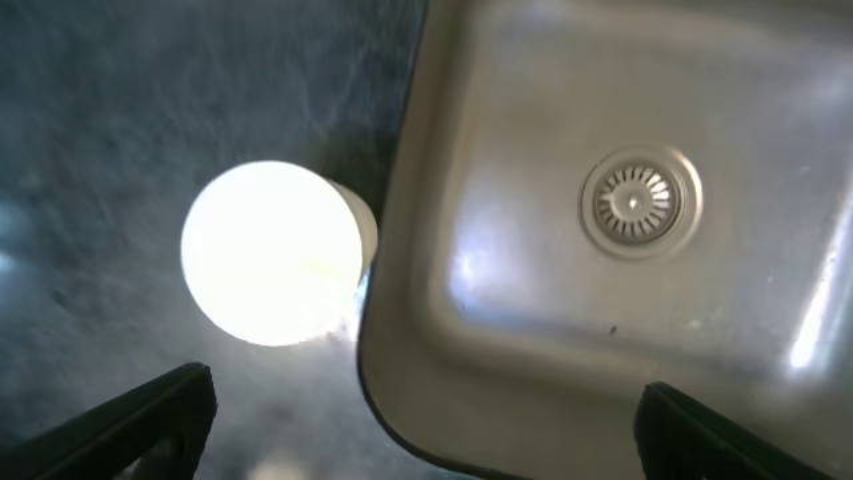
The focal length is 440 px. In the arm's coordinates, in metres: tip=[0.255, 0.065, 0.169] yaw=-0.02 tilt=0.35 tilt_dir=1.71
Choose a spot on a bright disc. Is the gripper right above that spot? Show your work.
Bright disc: at (273, 254)
Where the gripper would land: (443, 265)
Gap right in the image ≈ -0.062 m
Gap up in the image ≈ 0.019 m
Image right, in the arm's axes = (cos(yaw), sin(yaw)) = (cos(-0.02), sin(-0.02)) = (1.000, -0.020)
Image up, in the arm's axes = (-sin(yaw), cos(yaw)) = (0.020, 1.000)
Move = gap right * image right + gap up * image up = -0.062 * (1.000, -0.020) + 0.019 * (0.020, 1.000) = (-0.062, 0.020) m
New position = tip + move = (0.255, 0.065) + (-0.062, 0.020) = (0.193, 0.085) m
Distance to move = sqrt((-0.062)^2 + 0.020^2) = 0.065 m
Lined up (within 0.02 m)? 0.065 >= 0.02, so no
